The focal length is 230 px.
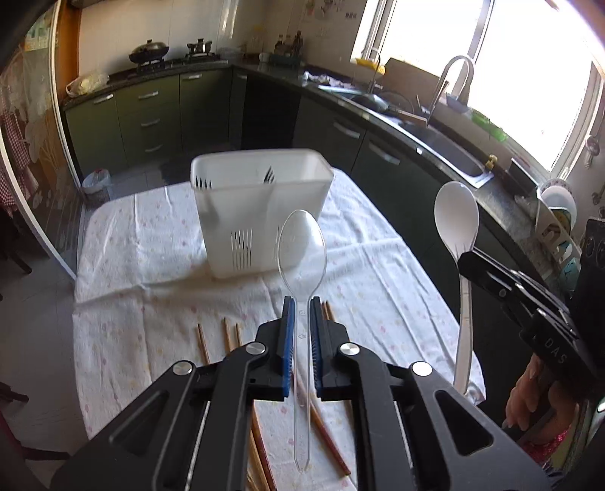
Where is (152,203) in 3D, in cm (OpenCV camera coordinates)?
(-28.7, -8.6, 38.1)

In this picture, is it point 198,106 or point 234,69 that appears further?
point 198,106

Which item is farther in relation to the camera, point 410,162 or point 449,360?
point 410,162

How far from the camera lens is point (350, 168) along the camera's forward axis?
0.853 meters

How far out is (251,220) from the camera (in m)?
0.248

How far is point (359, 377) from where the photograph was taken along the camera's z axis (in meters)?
0.062

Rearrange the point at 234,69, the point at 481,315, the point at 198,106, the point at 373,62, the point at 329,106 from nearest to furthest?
the point at 481,315 < the point at 329,106 < the point at 373,62 < the point at 234,69 < the point at 198,106

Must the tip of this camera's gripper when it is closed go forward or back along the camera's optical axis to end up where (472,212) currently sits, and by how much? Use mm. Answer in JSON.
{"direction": "forward", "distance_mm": 21}

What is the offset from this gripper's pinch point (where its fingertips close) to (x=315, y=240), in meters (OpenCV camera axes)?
(0.009, -0.039, 0.007)

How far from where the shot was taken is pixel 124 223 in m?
0.338

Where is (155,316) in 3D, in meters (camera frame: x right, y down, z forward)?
(-0.194, 0.092, 0.258)

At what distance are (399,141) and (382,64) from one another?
0.972 metres

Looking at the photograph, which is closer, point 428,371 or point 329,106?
point 428,371

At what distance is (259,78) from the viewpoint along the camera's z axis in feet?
3.570

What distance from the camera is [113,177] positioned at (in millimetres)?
1315

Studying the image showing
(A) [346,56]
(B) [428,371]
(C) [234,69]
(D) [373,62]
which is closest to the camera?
(B) [428,371]

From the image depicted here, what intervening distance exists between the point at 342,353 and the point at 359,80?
1615mm

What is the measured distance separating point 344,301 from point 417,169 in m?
0.520

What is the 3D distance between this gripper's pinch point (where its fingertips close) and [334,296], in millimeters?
212

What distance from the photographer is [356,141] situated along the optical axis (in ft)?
2.546

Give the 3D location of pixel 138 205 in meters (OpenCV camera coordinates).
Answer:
(-0.317, -0.083, 0.372)

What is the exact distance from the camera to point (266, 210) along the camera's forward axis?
0.245 metres

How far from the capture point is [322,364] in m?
0.075

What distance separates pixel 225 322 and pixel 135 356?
13.6 cm

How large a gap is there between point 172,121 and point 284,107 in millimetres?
949

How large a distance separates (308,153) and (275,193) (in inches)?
3.26

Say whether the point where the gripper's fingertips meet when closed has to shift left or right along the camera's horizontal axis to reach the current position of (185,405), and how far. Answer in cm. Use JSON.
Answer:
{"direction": "left", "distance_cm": 3.5}
